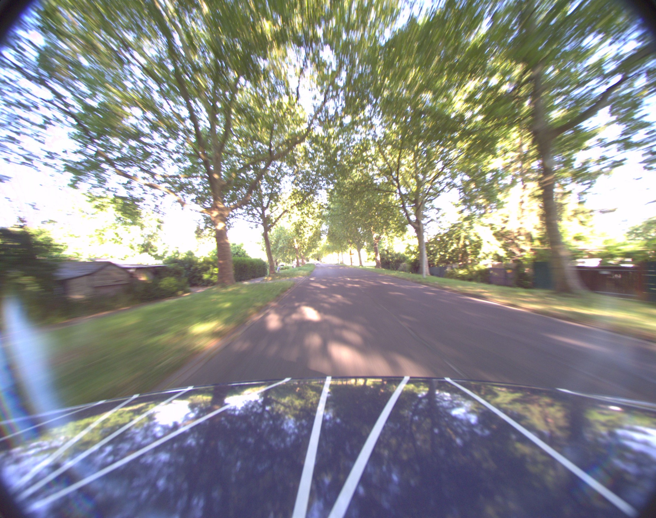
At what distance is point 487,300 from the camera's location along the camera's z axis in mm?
8216

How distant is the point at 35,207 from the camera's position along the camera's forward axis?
8853 millimetres

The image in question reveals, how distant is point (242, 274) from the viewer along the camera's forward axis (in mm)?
27426

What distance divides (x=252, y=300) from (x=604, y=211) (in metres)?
24.5

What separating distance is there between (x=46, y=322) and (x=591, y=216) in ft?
107

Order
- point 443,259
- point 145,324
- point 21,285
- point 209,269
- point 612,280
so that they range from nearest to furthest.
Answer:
1. point 145,324
2. point 21,285
3. point 612,280
4. point 209,269
5. point 443,259

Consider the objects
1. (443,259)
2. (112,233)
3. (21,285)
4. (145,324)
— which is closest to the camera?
(145,324)

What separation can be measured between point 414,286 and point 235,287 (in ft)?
33.0

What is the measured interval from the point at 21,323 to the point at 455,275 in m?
27.8

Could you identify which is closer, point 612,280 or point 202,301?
point 202,301

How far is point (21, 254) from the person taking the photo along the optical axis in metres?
7.91

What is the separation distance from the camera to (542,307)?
672 cm

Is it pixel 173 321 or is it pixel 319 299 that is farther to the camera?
pixel 319 299

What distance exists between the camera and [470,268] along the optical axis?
71.6 ft

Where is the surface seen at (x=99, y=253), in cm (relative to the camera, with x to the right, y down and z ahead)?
(-4026, -134, 4040)

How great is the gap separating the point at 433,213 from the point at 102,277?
2390 cm

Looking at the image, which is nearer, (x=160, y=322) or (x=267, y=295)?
(x=160, y=322)

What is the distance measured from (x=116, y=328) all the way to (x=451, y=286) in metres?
12.8

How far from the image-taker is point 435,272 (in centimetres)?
3015

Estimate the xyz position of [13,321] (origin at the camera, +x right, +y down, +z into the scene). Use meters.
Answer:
(-10.87, 2.05, 7.93)

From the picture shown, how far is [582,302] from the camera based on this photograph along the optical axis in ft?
22.9

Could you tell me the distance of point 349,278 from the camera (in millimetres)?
19971

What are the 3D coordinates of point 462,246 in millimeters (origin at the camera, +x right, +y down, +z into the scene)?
(13698, -1575, 23754)
